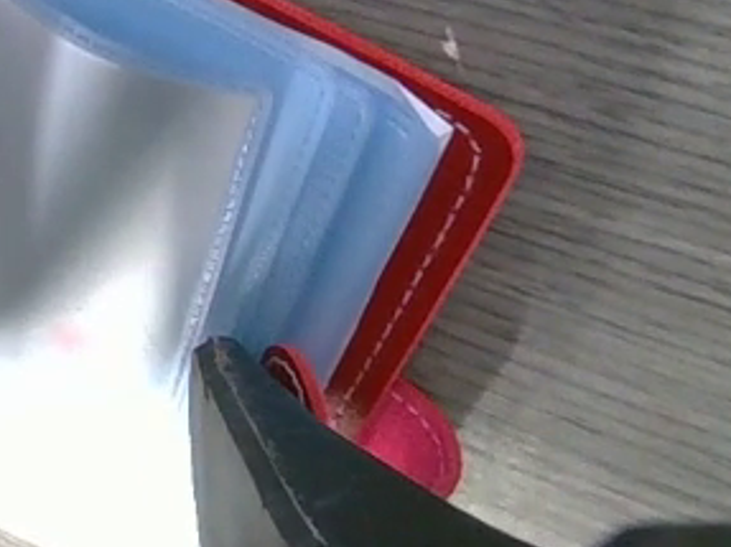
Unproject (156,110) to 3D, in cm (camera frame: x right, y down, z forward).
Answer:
(-2.5, -1.9, 12.8)

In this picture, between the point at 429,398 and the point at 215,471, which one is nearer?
the point at 215,471

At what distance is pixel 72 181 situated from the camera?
0.441 ft

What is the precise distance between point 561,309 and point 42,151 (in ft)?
0.22

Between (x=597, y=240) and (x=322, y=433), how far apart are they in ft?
0.15

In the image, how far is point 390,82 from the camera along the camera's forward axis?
0.419ft

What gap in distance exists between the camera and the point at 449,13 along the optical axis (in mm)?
128

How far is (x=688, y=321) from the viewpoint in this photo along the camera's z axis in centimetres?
13.7

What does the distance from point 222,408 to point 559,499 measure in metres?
0.06

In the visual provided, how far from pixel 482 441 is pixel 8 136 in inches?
2.92

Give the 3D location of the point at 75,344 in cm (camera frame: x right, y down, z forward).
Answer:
(-4.0, 1.0, 14.7)

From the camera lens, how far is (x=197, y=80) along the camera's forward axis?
0.413ft

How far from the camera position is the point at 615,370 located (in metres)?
0.14

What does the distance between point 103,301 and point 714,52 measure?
0.08 metres

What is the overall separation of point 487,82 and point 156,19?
3.8 centimetres

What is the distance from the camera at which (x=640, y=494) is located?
0.493 feet

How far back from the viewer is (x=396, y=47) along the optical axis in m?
0.13

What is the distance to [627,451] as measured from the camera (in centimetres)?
14.8

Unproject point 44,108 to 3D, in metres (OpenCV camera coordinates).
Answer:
(-0.039, -0.020, 0.130)
